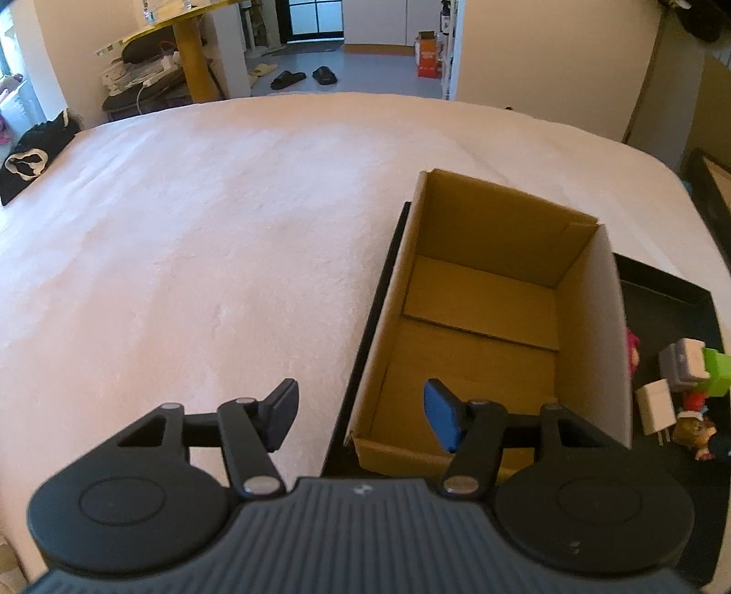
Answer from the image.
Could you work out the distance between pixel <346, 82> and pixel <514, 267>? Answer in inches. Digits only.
73.7
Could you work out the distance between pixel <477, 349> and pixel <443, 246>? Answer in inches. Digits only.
3.5
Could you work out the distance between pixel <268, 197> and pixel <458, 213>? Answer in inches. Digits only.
9.3
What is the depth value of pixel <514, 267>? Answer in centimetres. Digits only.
26.9
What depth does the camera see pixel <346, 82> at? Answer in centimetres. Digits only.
164.8
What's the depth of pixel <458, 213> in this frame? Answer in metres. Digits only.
0.246
